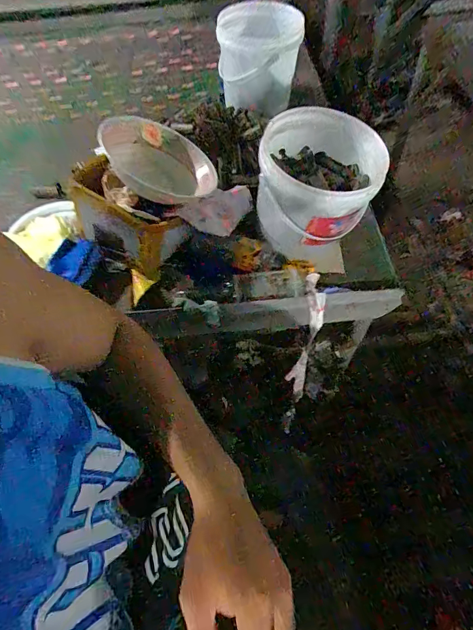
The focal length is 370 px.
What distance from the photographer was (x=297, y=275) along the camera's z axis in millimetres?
668

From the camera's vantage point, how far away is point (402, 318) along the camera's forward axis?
26.46 inches

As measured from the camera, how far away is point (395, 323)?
0.676 metres

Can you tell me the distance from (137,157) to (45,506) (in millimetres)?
623

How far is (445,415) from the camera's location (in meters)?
0.646

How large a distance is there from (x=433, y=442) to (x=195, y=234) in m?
0.547

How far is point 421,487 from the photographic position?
2.043 ft

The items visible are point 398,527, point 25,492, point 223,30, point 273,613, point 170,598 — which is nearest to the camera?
point 25,492

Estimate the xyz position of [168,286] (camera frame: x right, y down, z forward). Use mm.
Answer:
(-124, -55, 670)

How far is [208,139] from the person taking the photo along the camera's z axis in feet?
2.368

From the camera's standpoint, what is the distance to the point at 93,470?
28.3 centimetres

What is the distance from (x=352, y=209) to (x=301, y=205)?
0.270ft

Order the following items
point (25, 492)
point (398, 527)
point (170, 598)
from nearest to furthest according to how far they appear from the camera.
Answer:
point (25, 492) → point (170, 598) → point (398, 527)

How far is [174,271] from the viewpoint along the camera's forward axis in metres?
0.677

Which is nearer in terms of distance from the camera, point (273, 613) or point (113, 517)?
point (273, 613)

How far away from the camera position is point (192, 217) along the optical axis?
24.89 inches

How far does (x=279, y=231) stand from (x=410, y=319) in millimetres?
287

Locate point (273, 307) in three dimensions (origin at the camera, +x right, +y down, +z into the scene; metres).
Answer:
(0.066, -0.016, 0.655)

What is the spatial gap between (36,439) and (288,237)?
1.680 ft

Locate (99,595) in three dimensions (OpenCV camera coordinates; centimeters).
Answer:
(-10.8, 22.0, 29.5)

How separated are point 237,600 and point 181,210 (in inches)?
20.82

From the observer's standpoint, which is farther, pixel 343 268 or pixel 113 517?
pixel 343 268

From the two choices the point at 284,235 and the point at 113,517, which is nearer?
the point at 113,517
